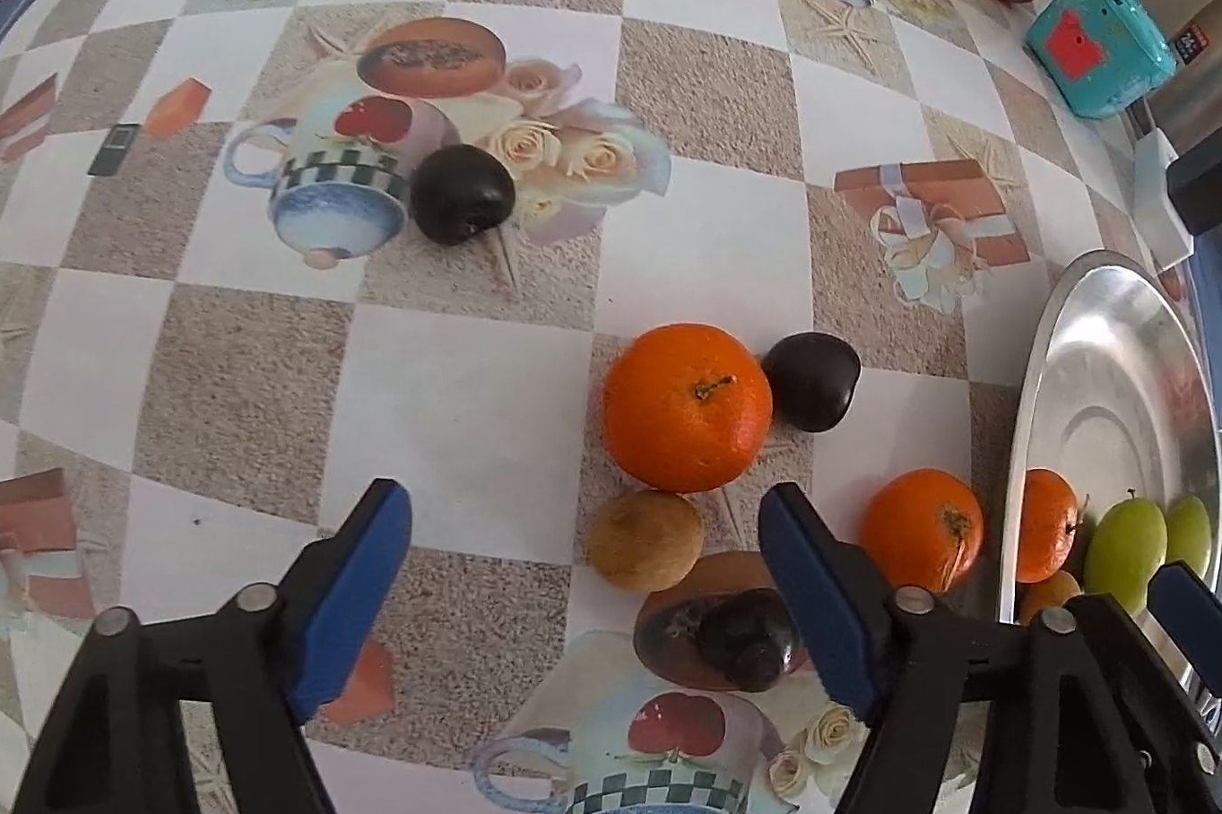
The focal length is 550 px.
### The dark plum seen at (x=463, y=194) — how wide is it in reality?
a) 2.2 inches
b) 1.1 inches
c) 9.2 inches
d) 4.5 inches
b)

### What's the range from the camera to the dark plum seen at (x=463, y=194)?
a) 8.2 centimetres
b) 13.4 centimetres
b)

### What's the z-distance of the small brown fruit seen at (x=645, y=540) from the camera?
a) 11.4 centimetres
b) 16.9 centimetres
a)

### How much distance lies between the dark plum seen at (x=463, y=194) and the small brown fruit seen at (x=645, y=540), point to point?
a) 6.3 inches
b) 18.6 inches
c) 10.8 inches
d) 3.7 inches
d)

